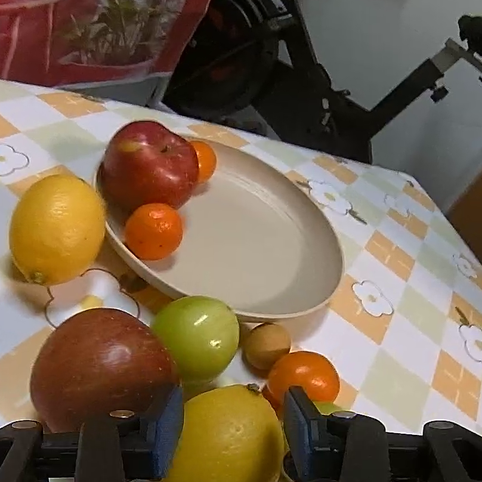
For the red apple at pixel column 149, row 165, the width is 2.6 in.
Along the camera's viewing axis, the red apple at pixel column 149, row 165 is 10.6 in out.
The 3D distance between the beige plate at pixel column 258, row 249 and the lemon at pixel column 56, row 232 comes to 6.7 in.
